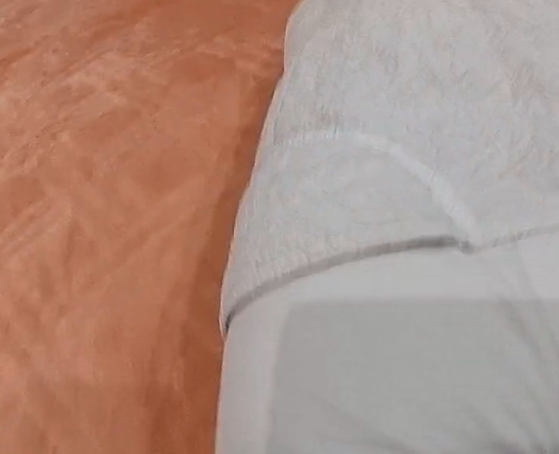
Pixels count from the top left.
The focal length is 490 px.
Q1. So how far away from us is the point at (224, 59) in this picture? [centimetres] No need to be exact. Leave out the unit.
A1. 40

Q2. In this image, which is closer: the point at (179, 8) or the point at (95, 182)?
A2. point at (95, 182)

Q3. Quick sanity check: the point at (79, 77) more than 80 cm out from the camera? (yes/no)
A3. No

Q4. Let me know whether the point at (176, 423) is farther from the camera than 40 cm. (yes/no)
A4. No

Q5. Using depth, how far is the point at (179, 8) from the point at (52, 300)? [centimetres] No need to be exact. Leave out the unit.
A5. 36

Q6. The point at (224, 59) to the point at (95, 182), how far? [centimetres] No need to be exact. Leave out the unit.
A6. 16

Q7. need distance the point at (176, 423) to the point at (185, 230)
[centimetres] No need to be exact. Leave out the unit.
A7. 11

